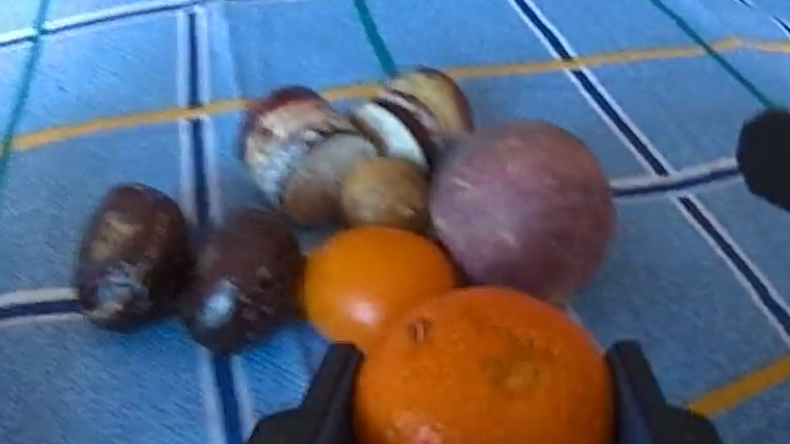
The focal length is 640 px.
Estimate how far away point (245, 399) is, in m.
0.142
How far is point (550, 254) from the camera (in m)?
0.149
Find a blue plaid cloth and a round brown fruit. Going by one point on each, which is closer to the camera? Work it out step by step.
Blue plaid cloth: at (65, 24), depth ≈ 24.2 cm
Round brown fruit: at (521, 198), depth ≈ 14.7 cm
Comparison: 14.7 < 24.2
Closer: round brown fruit
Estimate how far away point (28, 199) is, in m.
0.174
